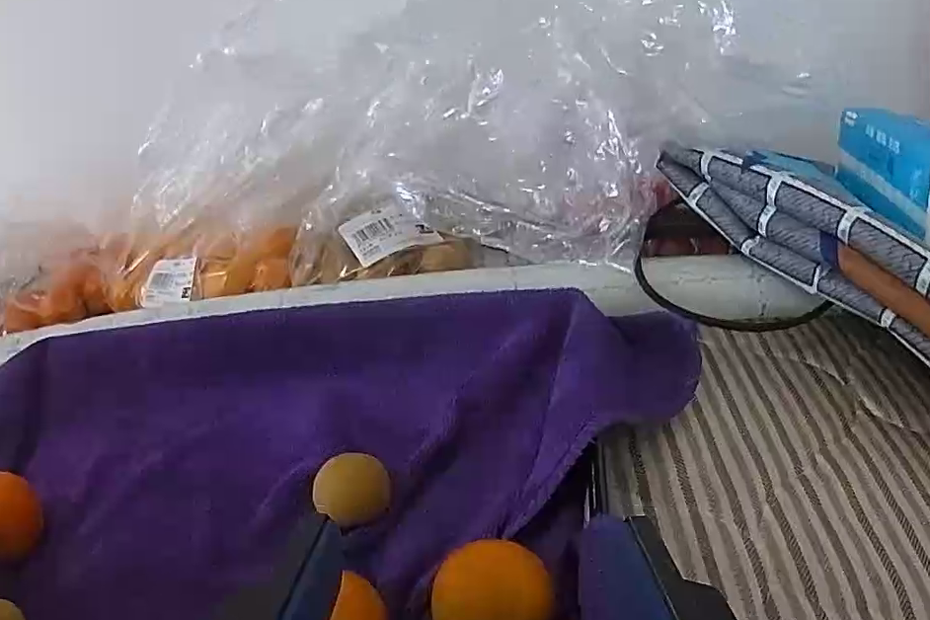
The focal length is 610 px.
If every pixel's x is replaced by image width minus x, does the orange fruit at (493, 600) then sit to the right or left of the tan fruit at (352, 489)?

left

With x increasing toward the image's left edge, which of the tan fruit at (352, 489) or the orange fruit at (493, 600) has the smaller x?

the orange fruit

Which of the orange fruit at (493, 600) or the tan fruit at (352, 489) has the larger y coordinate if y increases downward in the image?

the orange fruit

